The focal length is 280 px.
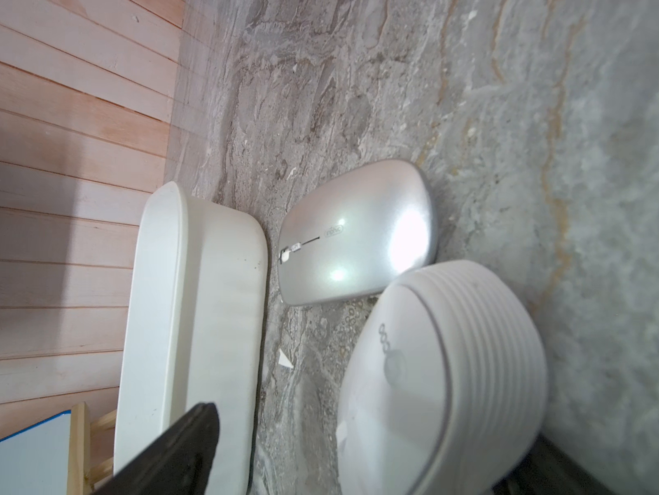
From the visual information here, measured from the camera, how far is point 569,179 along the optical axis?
0.081 m

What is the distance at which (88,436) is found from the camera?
38.4cm

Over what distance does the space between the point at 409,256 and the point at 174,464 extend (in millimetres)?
89

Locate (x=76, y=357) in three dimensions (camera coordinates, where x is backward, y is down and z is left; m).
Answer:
(-0.503, 0.177, 0.431)

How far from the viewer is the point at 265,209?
8.79 inches

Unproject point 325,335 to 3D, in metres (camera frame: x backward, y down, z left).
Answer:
(-0.156, 0.047, 0.002)

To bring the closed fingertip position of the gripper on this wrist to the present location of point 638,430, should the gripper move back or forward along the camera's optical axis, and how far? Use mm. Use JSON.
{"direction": "back", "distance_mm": 30}

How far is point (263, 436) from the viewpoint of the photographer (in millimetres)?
193

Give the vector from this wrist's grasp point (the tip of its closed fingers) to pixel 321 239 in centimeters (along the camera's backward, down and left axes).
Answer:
(-3.4, -5.5, 1.0)

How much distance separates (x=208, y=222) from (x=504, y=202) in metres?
0.153

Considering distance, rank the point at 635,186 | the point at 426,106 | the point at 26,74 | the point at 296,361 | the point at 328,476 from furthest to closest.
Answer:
1. the point at 26,74
2. the point at 296,361
3. the point at 328,476
4. the point at 426,106
5. the point at 635,186

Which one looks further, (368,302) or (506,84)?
(368,302)

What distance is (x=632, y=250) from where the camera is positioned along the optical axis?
0.069 meters

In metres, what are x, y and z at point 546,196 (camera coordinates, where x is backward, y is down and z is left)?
(-0.085, -0.015, -0.070)

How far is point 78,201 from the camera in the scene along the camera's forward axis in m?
0.499

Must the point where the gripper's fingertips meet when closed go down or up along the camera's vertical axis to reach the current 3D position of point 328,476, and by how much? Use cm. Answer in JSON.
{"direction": "down", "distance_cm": 6.0}

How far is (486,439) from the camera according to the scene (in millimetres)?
58

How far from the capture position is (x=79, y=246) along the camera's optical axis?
0.501 metres

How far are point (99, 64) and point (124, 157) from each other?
0.471ft

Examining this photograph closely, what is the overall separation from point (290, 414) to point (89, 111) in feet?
1.946

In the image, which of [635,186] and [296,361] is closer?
[635,186]

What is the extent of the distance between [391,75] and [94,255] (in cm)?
58.3

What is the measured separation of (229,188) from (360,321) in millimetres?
203

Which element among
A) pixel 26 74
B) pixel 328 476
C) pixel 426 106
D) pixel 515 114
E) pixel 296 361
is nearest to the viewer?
pixel 515 114

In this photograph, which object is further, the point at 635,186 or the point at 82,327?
the point at 82,327

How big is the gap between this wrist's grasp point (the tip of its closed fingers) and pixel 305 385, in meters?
0.078

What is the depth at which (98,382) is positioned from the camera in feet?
1.705
